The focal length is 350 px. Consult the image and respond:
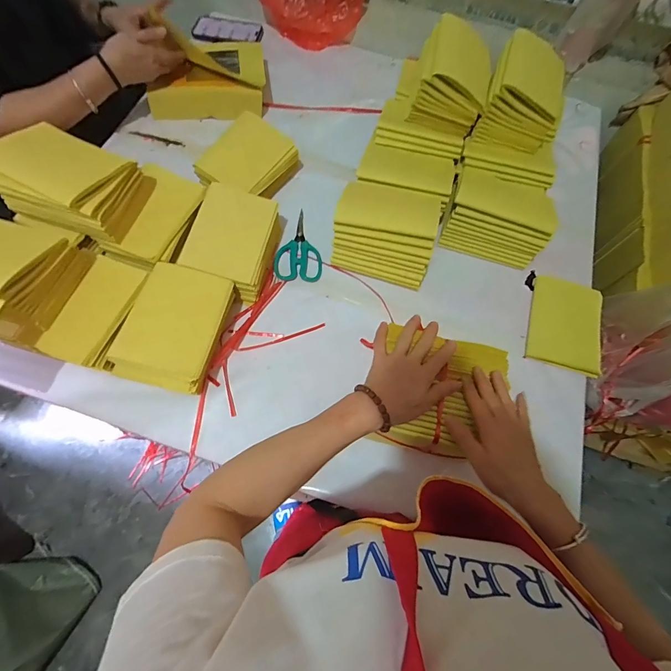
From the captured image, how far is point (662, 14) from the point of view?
32.66 inches

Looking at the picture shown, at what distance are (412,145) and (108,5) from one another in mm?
695

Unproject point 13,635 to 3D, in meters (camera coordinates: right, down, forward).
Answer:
(-0.939, 0.873, 1.033)

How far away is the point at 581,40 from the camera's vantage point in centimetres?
76.3

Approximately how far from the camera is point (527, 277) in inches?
25.67

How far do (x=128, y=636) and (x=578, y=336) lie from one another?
2.252 ft

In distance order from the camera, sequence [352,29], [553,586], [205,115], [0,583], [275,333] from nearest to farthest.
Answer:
[553,586]
[275,333]
[205,115]
[352,29]
[0,583]

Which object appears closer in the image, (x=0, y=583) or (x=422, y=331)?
(x=422, y=331)

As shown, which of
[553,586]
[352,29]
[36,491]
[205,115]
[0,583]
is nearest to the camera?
[553,586]

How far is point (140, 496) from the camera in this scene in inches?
50.62

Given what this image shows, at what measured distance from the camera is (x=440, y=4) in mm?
853

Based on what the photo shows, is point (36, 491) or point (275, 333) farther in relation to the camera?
point (36, 491)

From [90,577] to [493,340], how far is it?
1470 mm

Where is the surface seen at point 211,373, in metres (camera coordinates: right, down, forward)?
(-0.194, 0.059, 0.554)

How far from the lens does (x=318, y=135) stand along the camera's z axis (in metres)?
0.788

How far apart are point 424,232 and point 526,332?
0.255 m

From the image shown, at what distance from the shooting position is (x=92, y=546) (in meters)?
1.241

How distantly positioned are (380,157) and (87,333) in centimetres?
55.6

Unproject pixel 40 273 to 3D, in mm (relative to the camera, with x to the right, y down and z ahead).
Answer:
(-381, -81, 459)

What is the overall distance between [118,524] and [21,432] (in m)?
0.535

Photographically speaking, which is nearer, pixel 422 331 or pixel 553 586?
pixel 553 586

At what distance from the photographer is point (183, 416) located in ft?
1.792

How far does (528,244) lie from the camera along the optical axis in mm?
601
